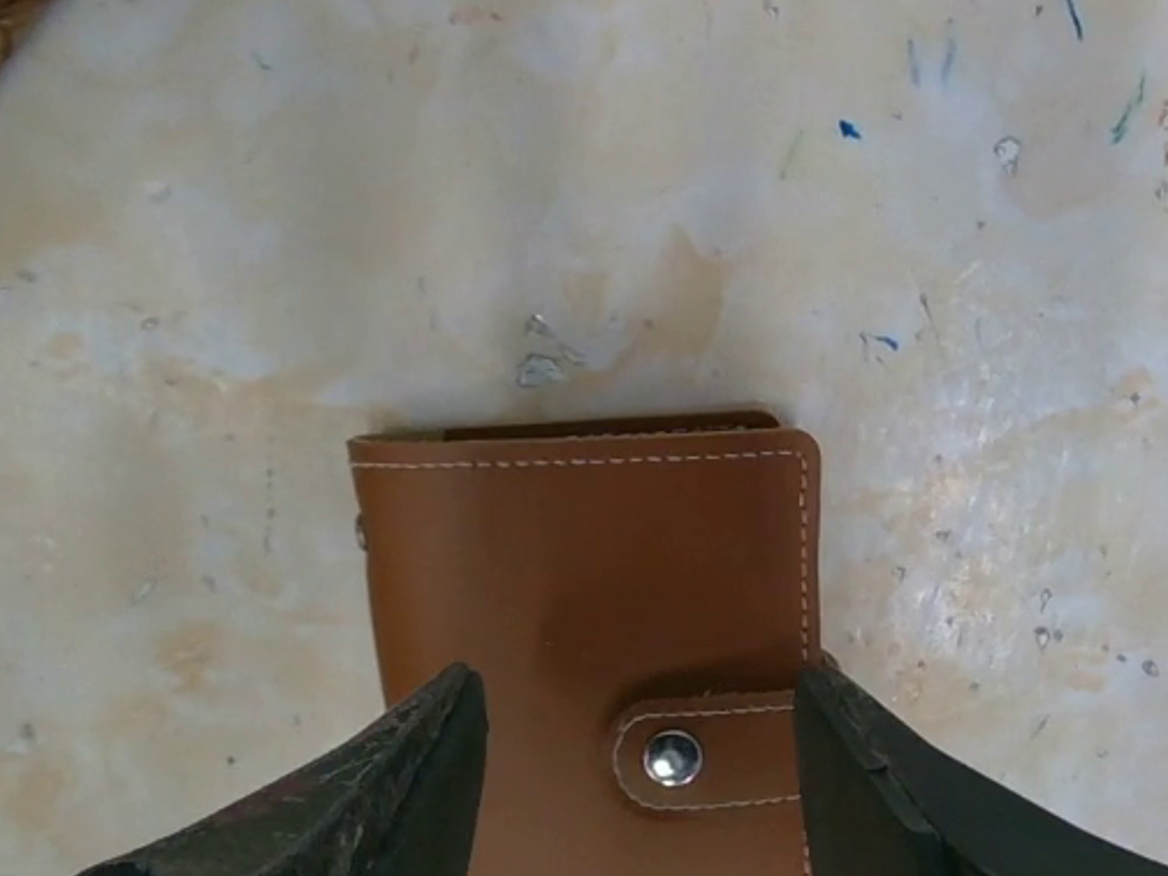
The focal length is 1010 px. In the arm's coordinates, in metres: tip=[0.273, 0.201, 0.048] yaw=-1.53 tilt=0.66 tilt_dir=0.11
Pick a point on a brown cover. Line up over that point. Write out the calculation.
Brown cover: at (592, 548)
Where the gripper would land: (648, 659)
Offset right in the image ≈ -0.008 m
Offset up in the image ≈ 0.018 m
Image right, in the arm's axes = (cos(yaw), sin(yaw)) = (cos(-1.53), sin(-1.53)) = (0.041, -0.999)
Image up, in the arm's axes = (-sin(yaw), cos(yaw)) = (0.999, 0.041)
Move = offset right * image right + offset up * image up = -0.008 * (0.041, -0.999) + 0.018 * (0.999, 0.041) = (0.018, 0.009) m
New position = tip + move = (0.273, 0.201) + (0.018, 0.009) = (0.291, 0.210) m
Distance to move = sqrt(0.018^2 + 0.009^2) = 0.02012 m
Lined up before moving (within 0.02 m)? 0.02012 >= 0.02, so no
